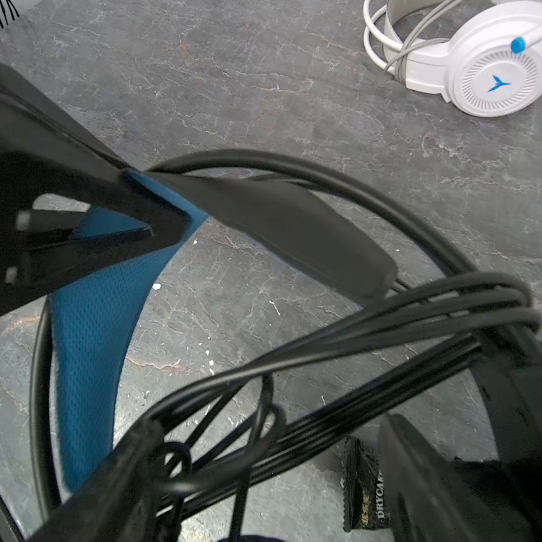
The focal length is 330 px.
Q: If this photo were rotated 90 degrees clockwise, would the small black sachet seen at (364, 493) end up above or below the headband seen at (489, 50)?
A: above
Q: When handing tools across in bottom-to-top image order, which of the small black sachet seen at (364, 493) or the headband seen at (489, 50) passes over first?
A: the small black sachet
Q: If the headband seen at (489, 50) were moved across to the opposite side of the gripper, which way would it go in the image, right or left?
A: left
